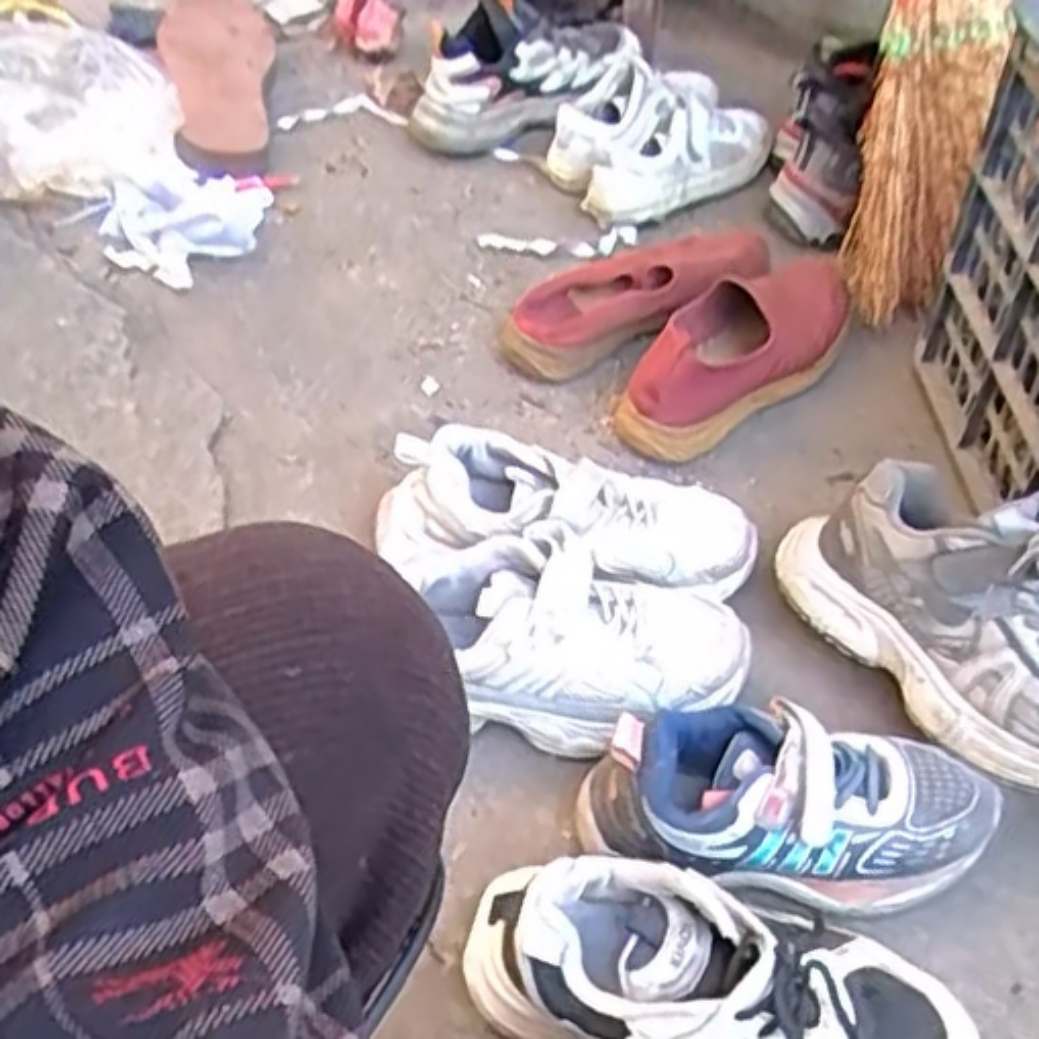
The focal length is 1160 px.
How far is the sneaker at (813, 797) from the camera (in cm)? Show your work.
Opposite edges: (606, 751), (985, 851)
Real span across the line of sight ≈ 20.9 cm
Apparent span = √((985 − 606)² + (851 − 751)²) = 392 px
Depth = focal length × real span / apparent span = 1160 × 20.9 / 392 = 61.8 cm
